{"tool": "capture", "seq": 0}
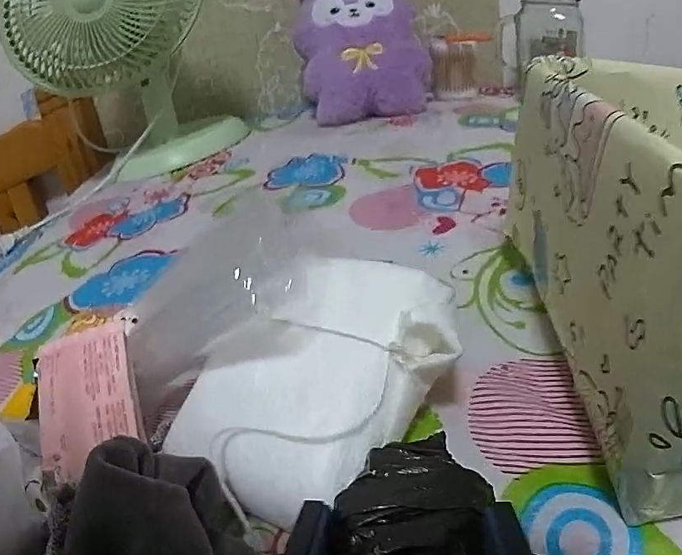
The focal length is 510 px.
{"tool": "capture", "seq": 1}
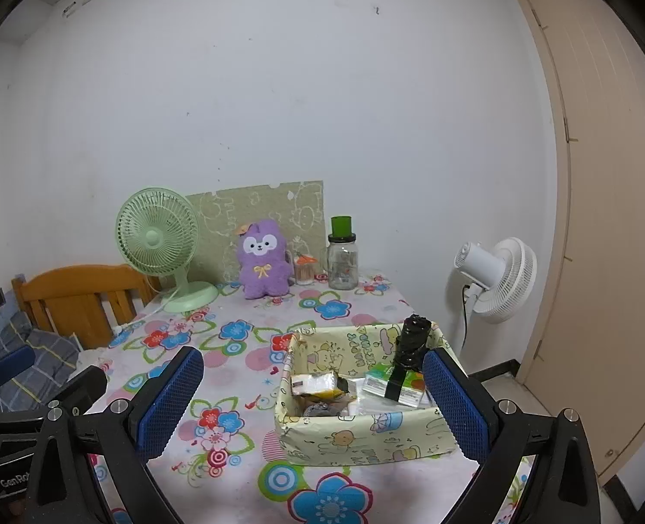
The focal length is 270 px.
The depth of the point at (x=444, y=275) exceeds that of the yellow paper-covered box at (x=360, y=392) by 60 cm.
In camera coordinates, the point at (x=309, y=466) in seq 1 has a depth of 23 cm.
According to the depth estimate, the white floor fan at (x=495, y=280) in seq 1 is 69 cm from the camera.
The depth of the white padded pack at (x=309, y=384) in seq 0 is 14 cm.
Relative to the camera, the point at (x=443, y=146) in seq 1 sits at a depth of 75 cm.
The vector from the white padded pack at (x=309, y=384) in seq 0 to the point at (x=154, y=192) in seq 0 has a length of 38 cm.
